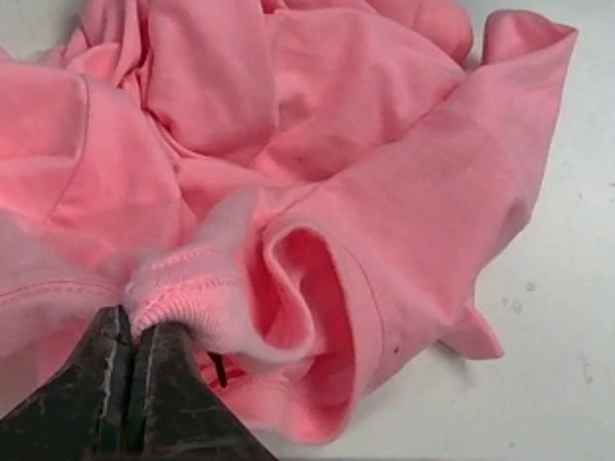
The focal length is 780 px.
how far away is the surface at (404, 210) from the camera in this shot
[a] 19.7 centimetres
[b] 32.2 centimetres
[b]
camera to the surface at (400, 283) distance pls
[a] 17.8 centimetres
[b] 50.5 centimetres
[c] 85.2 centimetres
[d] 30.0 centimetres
[d]
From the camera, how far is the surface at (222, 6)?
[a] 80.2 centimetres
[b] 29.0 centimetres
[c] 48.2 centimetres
[b]
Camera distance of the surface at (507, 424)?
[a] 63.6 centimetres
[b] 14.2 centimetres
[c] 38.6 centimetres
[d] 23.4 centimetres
[c]
